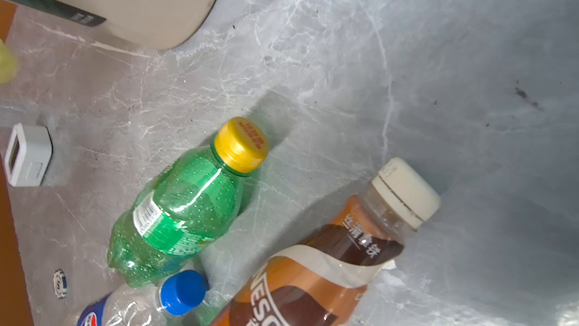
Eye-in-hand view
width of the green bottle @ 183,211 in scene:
2.1 in
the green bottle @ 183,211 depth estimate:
6.6 in
